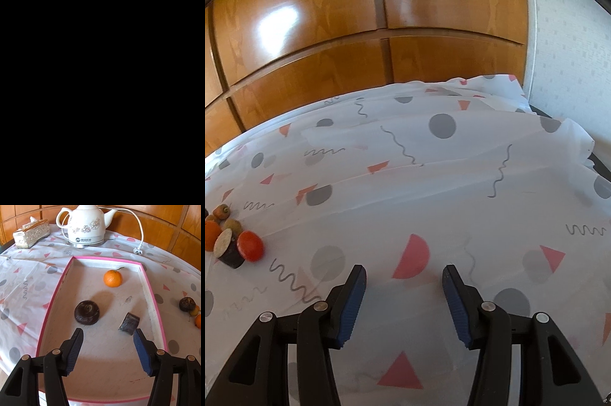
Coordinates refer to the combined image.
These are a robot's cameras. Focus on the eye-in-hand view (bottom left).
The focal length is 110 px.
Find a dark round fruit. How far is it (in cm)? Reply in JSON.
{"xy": [87, 312], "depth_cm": 17.0}
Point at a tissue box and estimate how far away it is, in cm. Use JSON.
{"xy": [32, 232], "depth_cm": 32.4}
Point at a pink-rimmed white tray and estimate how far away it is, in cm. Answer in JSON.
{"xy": [136, 296], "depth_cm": 23.7}
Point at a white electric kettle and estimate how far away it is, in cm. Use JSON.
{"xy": [87, 225], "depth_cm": 29.7}
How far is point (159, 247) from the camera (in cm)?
41.1
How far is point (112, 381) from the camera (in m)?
0.129
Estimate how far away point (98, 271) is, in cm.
27.4
